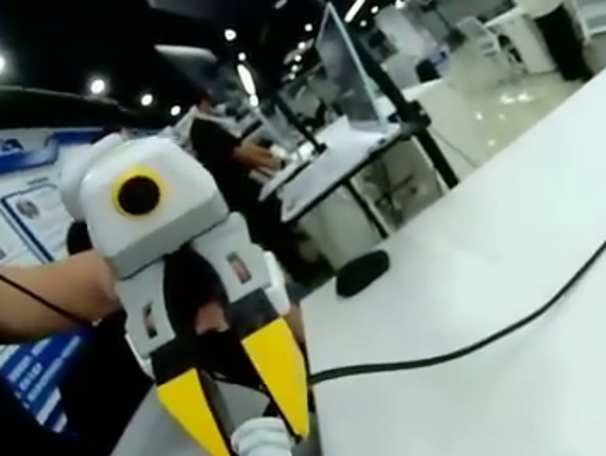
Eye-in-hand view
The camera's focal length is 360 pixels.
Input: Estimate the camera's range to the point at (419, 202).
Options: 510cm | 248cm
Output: 248cm
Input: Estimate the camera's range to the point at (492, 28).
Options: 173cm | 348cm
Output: 348cm
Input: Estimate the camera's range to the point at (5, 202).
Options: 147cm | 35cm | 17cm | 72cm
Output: 147cm
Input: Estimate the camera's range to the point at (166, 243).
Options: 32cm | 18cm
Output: 18cm
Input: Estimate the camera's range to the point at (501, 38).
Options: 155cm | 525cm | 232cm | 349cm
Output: 349cm
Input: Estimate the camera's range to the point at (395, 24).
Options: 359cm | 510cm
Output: 510cm
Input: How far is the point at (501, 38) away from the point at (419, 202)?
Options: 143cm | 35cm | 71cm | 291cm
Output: 291cm
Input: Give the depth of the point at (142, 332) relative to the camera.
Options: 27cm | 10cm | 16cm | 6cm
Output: 16cm
